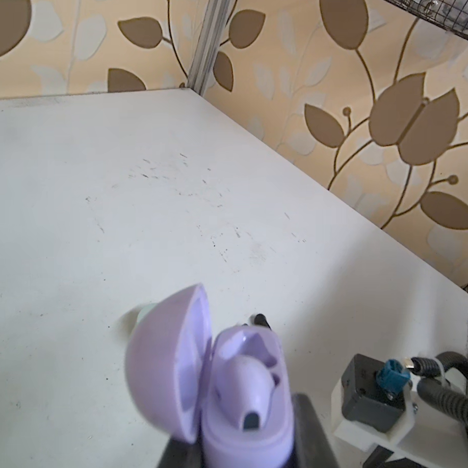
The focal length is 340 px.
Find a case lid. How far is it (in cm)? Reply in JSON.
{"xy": [170, 342], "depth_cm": 7.8}
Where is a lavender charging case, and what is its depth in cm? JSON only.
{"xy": [210, 391], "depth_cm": 7.6}
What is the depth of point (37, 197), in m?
0.382
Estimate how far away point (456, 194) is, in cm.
62.7
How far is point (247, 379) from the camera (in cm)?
7.2
